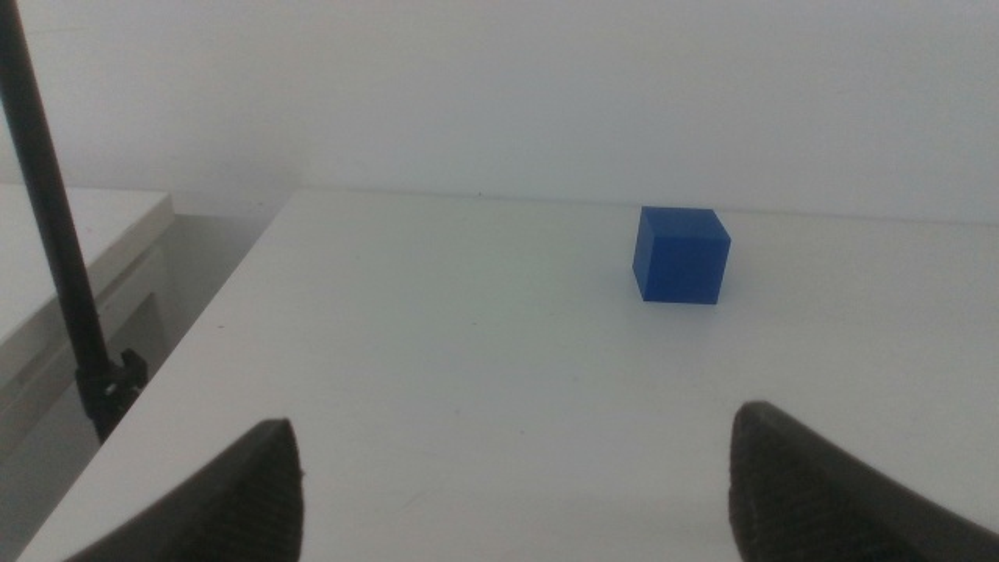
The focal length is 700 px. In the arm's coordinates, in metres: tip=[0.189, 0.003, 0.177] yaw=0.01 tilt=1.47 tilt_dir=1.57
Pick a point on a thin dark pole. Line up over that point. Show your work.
Thin dark pole: pixel (61, 252)
Where the gripper would land: below the picture
Error right in the picture ≈ -0.266 m
Error up in the picture ≈ 0.310 m
Picture right, in the arm's axes = (cos(yaw), sin(yaw)) = (cos(0.01), sin(0.01)) = (1.000, 0.010)
Picture up, in the arm's axes = (-sin(yaw), cos(yaw)) = (-0.010, 1.000)
Move = error right × picture right + error up × picture up = -0.266 × (1.000, 0.010) + 0.310 × (-0.010, 1.000) = (-0.269, 0.307) m
Target = tip + move = (0.189, 0.003) + (-0.269, 0.307) = (-0.080, 0.310) m
Length of the move = √((-0.269)² + 0.307²) = 0.408 m
Lined up to begin with (within 0.02 m)? 0.408 ≥ 0.02, so no
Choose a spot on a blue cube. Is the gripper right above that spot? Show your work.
Blue cube: pixel (682, 253)
Where the gripper would land: below the picture
Error right in the picture ≈ 0.124 m
Error up in the picture ≈ 0.328 m
Picture right, in the arm's axes = (cos(yaw), sin(yaw)) = (cos(0.01), sin(0.01)) = (1.000, 0.010)
Picture up, in the arm's axes = (-sin(yaw), cos(yaw)) = (-0.010, 1.000)
Move = error right × picture right + error up × picture up = 0.124 × (1.000, 0.010) + 0.328 × (-0.010, 1.000) = (0.121, 0.329) m
Target = tip + move = (0.189, 0.003) + (0.121, 0.329) = (0.310, 0.332) m
Length of the move = √(0.121² + 0.329²) = 0.351 m
Lined up (within 0.02 m)? 0.351 ≥ 0.02, so no
